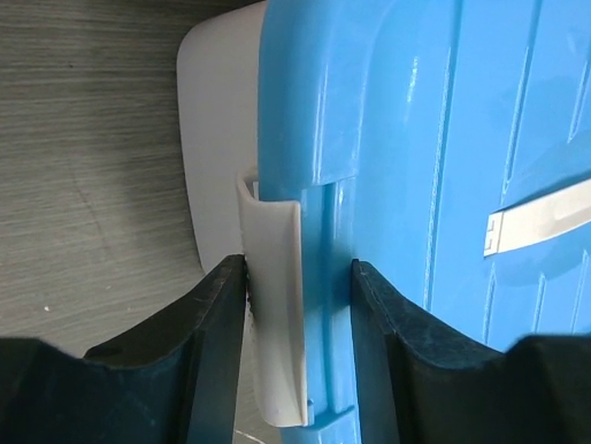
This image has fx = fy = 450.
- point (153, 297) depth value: 312 mm
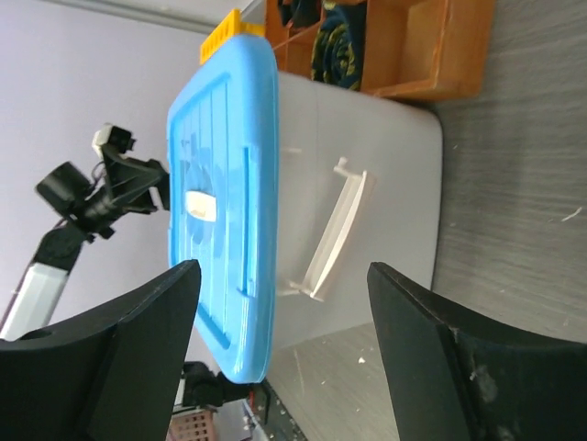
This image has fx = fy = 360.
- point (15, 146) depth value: 755 mm
